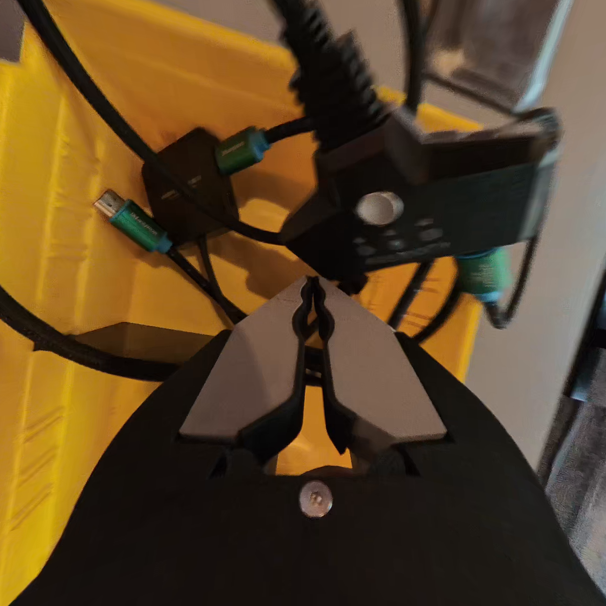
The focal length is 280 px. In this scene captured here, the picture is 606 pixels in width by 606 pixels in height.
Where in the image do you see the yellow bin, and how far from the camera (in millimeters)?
[51, 296], 142 millimeters

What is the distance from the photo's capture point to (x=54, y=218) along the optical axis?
0.442 feet

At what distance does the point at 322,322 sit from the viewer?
10.9cm

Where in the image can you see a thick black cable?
[334,63]

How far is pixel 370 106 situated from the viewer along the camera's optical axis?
0.08 m

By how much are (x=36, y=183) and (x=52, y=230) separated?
2.1 cm

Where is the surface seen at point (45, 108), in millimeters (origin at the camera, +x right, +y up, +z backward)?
(-104, 79, -120)

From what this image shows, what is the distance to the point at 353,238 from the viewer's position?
105 mm

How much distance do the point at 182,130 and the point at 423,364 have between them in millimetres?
195

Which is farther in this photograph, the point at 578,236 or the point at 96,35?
the point at 578,236

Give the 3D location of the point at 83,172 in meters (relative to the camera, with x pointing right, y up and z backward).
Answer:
(-0.108, 0.065, -0.145)

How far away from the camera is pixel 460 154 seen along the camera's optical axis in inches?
3.08

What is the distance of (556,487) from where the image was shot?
124.6cm

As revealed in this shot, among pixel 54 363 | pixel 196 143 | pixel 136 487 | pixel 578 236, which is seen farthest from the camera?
pixel 578 236

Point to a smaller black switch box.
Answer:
(187,176)

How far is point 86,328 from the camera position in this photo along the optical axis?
17.1 centimetres

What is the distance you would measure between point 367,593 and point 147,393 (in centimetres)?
22.2

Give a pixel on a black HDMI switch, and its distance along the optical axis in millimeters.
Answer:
[432,202], 87 millimeters

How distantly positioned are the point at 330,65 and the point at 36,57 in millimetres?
118

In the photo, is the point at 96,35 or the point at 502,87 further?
the point at 502,87

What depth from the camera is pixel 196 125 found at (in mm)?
173
